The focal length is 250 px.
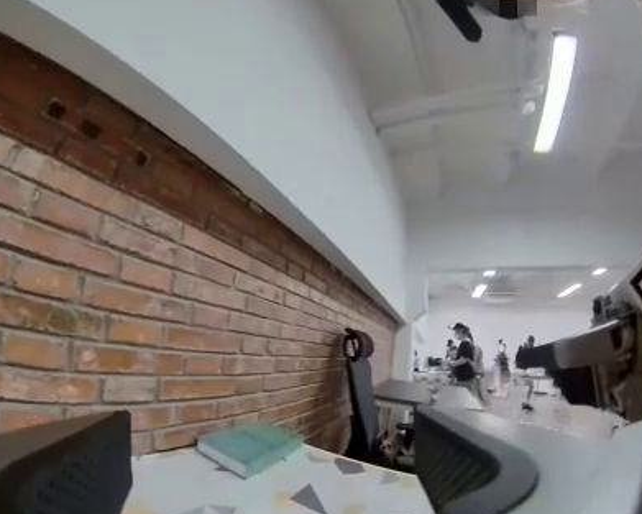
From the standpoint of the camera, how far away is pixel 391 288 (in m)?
1.959

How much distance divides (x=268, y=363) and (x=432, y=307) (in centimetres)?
495.0

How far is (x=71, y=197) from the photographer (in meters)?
0.285

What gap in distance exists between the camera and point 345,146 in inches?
45.58

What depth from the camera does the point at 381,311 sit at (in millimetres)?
2238

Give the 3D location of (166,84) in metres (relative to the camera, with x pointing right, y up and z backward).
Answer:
(-0.244, 0.307, -0.331)

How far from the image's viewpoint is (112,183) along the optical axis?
0.356m

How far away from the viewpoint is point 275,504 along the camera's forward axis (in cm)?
29.0

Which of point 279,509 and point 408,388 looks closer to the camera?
point 279,509

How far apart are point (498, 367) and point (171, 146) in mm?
5644

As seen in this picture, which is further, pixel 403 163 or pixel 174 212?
pixel 403 163

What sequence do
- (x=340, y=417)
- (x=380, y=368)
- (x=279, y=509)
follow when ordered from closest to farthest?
(x=279, y=509), (x=340, y=417), (x=380, y=368)

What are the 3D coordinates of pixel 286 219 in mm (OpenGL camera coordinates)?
(-106, 120, -769)

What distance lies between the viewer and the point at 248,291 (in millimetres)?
676

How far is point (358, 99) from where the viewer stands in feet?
5.092

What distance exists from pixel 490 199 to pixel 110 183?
3466mm

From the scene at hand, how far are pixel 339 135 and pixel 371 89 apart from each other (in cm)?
120.3

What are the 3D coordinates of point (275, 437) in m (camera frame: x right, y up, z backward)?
(-0.105, -0.470, -0.530)

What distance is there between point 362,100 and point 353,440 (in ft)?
6.605

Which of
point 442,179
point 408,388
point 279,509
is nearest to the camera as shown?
point 279,509

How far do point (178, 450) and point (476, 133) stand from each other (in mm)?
3004

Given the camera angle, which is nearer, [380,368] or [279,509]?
[279,509]

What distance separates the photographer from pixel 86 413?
245 mm
